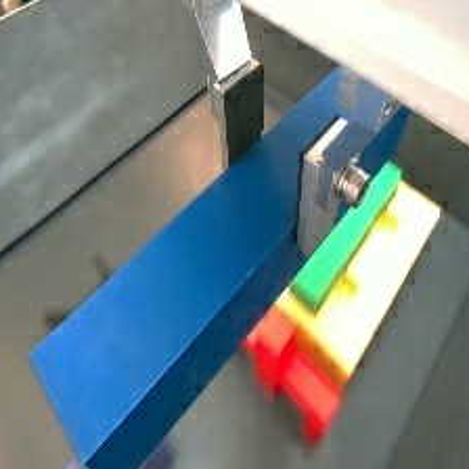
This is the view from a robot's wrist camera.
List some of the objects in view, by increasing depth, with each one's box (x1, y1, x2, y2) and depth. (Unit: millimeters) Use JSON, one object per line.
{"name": "red block", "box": [243, 308, 341, 444], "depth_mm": 333}
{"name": "green block", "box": [291, 161, 402, 312], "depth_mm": 367}
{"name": "yellow block", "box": [276, 182, 440, 385], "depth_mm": 369}

